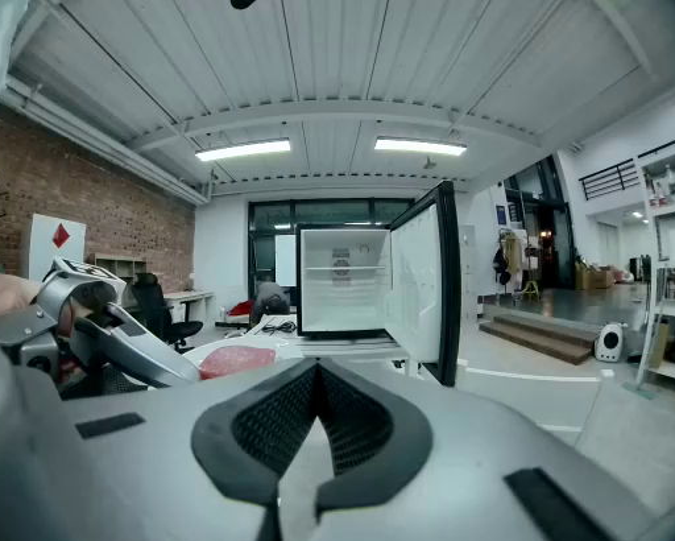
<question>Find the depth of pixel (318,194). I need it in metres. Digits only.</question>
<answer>3.898</answer>
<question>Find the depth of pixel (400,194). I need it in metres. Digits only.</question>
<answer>3.978</answer>
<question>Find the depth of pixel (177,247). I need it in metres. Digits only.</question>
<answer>3.035</answer>
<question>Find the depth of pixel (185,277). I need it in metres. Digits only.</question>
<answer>3.257</answer>
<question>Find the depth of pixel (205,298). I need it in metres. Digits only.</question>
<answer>3.259</answer>
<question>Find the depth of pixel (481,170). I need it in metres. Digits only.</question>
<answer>3.184</answer>
